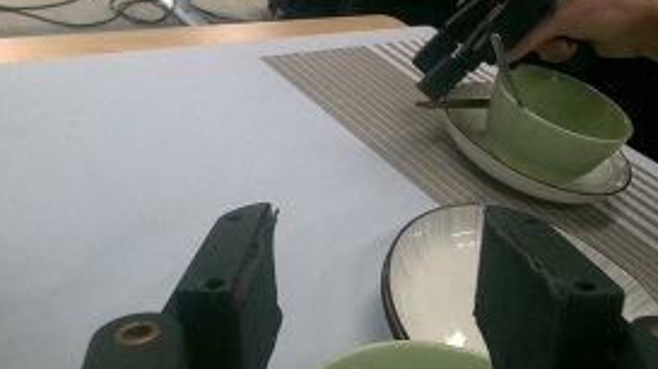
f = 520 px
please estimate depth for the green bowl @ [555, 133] 39.9 centimeters
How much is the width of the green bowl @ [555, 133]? 10.6 centimeters
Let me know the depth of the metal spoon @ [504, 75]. 42.5 centimeters
